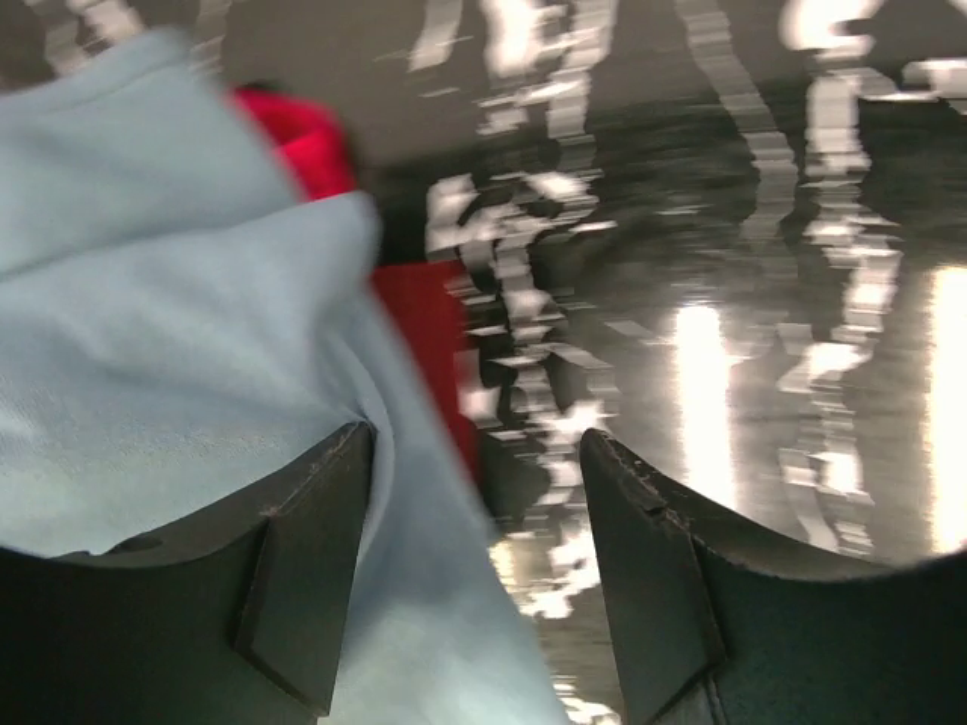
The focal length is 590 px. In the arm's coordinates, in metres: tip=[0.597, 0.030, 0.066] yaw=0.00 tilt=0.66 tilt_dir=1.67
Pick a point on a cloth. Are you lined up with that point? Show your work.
Cloth: at (197, 331)
Where the gripper would land if lowered vertically: (491, 394)
Error right in the picture ≈ -0.077 m
Error up in the picture ≈ 0.026 m
Picture right, in the arm's axes = (cos(yaw), sin(yaw)) = (cos(0.00), sin(0.00)) = (1.000, 0.000)
Picture up, in the arm's axes = (-sin(yaw), cos(yaw)) = (0.000, 1.000)
Move = error right * picture right + error up * picture up = -0.077 * (1.000, 0.000) + 0.026 * (0.000, 1.000) = (-0.077, 0.026) m
New position = tip + move = (0.597, 0.030) + (-0.077, 0.026) = (0.520, 0.056) m
Distance to move = sqrt((-0.077)^2 + 0.026^2) = 0.081 m
Lined up (within 0.02 m)? 0.081 >= 0.02, so no
